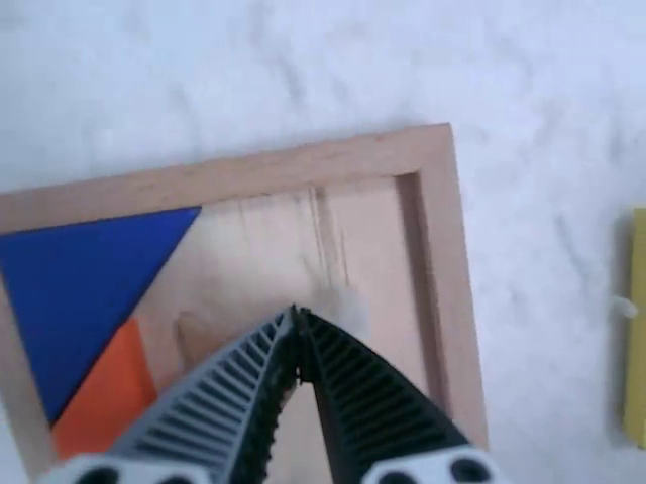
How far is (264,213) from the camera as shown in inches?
4.50

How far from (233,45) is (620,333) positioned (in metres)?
0.127

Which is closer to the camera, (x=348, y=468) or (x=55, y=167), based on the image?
(x=348, y=468)

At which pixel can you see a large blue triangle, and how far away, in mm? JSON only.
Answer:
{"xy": [81, 272], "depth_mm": 109}

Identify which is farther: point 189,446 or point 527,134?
point 527,134

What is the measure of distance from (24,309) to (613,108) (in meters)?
0.153

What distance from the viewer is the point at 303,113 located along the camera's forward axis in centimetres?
11.1

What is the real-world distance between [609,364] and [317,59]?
11.4 cm

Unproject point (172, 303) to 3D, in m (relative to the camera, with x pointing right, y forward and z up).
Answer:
(-0.039, 0.117, -0.015)

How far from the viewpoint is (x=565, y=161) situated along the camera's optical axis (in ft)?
0.383

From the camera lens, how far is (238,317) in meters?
0.119

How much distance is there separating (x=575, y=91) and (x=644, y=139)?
2.3 cm

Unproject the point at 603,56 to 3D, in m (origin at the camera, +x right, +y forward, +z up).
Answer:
(0.069, 0.112, 0.046)

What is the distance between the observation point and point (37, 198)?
4.28 inches

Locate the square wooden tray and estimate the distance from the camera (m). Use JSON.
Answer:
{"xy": [303, 157], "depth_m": 0.111}

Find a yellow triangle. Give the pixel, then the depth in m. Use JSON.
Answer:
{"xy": [635, 323], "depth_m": 0.125}

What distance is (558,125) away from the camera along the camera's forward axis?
11.5 centimetres

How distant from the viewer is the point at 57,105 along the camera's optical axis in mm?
108

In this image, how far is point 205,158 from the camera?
0.112m

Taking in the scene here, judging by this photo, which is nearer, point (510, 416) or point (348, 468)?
point (348, 468)
